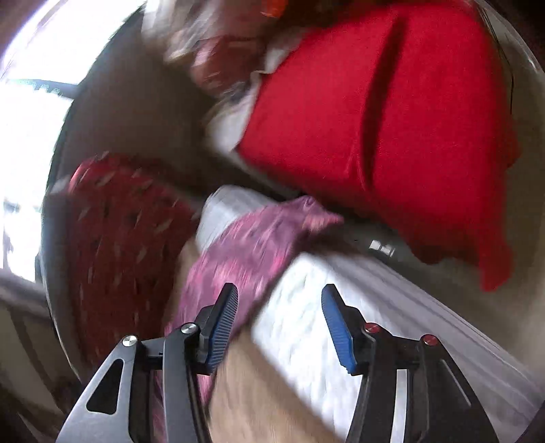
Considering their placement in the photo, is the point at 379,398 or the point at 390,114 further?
the point at 390,114

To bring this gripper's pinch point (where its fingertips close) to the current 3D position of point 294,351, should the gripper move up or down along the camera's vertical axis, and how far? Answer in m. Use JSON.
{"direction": "down", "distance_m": 0.064}

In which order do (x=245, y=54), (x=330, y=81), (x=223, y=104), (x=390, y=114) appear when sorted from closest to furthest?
(x=390, y=114) → (x=330, y=81) → (x=245, y=54) → (x=223, y=104)

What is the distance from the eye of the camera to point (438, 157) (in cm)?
12.1

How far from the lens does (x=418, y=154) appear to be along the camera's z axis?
0.135 metres

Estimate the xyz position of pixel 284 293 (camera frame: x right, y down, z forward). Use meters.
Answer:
(0.008, 0.058, 0.194)

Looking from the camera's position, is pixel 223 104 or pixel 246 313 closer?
pixel 246 313

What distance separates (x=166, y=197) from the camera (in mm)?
375

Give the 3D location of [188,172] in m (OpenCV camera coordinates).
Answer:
(-0.221, -0.153, 0.483)

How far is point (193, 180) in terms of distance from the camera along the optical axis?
0.476m

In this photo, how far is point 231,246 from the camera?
26.4 centimetres

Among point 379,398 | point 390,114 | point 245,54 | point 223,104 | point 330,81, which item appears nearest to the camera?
point 379,398

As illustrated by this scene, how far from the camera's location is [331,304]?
0.320ft

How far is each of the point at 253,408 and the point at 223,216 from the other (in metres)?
0.267

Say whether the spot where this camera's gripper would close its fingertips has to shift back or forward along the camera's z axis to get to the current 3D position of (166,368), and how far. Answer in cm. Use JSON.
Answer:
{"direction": "back", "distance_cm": 7.9}

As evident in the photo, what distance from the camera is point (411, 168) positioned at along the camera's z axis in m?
0.143

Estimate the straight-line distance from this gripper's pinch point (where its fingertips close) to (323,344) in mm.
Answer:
65

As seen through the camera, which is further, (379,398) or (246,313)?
(246,313)

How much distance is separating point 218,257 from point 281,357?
155 mm

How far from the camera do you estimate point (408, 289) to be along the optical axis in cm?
13.8

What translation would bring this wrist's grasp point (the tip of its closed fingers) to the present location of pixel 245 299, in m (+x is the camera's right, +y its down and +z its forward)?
(-0.033, 0.034, 0.085)

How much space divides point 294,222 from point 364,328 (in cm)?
15.3

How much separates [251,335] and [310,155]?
0.213 m

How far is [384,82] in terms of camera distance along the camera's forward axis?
148mm

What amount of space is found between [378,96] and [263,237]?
195mm

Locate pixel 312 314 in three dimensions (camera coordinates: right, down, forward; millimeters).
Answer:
(31, 68, 166)

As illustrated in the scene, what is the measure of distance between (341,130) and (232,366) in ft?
0.949
